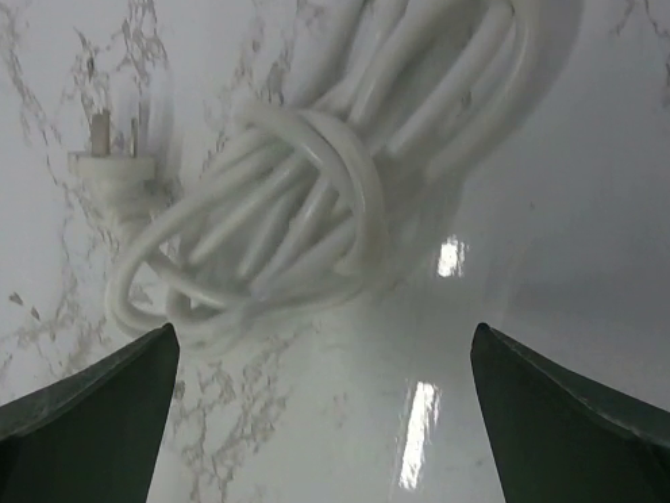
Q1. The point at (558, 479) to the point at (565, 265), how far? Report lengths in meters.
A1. 0.072 meters.

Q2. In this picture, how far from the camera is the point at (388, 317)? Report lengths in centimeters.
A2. 17.9 centimeters.

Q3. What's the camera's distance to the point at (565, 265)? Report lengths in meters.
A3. 0.150 meters.

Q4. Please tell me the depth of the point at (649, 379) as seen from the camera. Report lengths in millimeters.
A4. 141 millimeters.

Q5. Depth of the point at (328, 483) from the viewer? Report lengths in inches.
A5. 7.7 inches.

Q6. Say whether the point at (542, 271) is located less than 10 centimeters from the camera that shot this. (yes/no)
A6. No.

